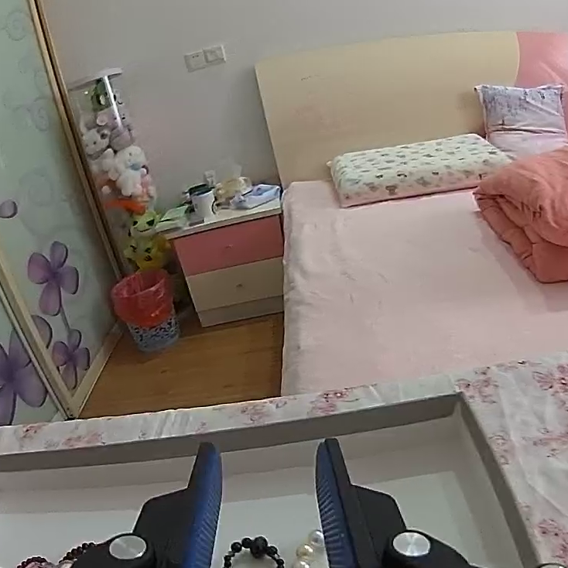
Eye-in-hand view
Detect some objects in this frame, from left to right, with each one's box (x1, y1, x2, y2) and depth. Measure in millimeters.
1. white plush toy: [83, 128, 109, 161], 1812 mm
2. red trash bin: [111, 269, 179, 352], 1881 mm
3. white plush toy: [115, 145, 156, 204], 1901 mm
4. pink white nightstand: [164, 200, 284, 327], 1913 mm
5. floral white pillow: [330, 134, 512, 207], 1530 mm

